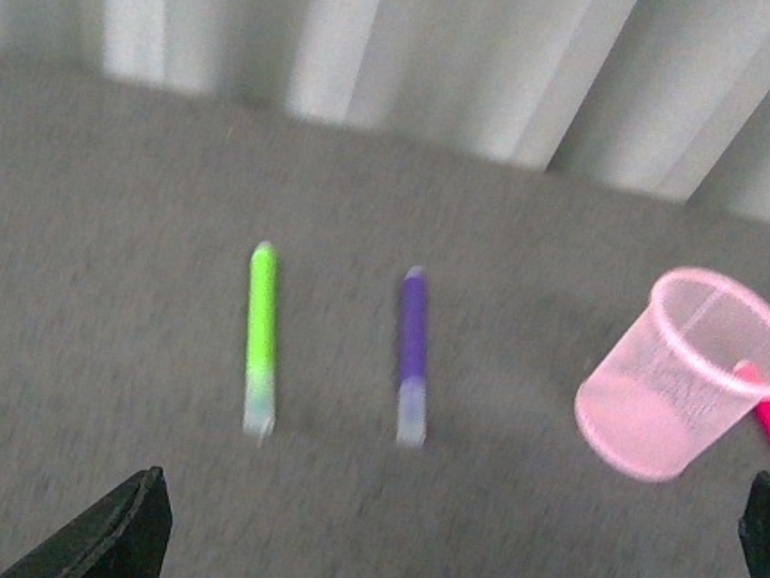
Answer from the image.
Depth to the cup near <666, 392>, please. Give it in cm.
38.3 cm

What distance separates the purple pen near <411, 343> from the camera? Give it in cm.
44.2 cm

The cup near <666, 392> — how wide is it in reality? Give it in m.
0.073 m

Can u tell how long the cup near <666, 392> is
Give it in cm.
13.1 cm

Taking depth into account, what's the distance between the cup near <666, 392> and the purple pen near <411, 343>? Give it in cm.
14.9 cm

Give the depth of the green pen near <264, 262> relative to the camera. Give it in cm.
44.4 cm

